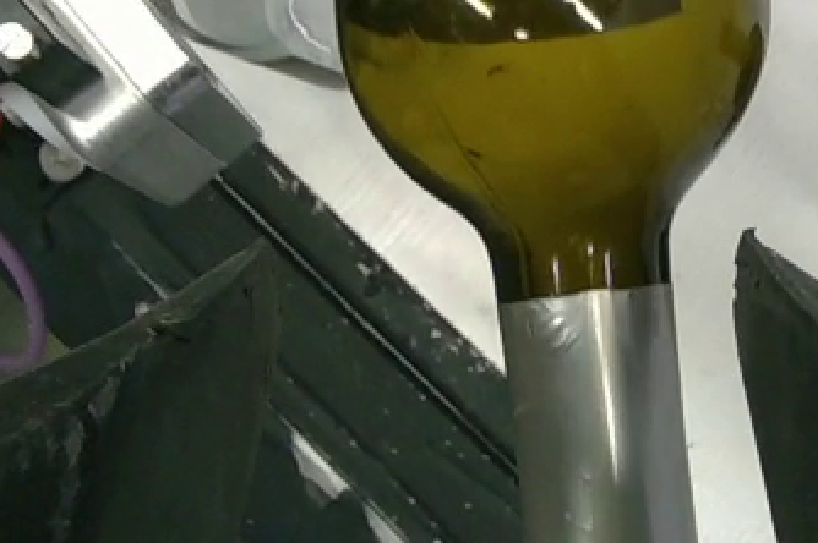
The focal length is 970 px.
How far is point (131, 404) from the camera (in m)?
0.094
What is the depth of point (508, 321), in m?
0.151
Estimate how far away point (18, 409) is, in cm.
8.6
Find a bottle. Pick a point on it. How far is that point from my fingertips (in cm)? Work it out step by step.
Where the fingertips would meet: pixel (503, 264), depth ≈ 14.9 cm
Bottle: pixel (554, 3), depth ≈ 13.4 cm
Ahead = object depth - fingertip depth = 13.4 - 14.9 = -1.5 cm
Right of the fingertips ≈ 0.8 cm
Down from the fingertips ≈ -3.8 cm
Total distance = sqrt(ahead^2 + right^2 + down^2) = sqrt((-1.5)^2 + 0.8^2 + (-3.8)^2) = 4.2 cm
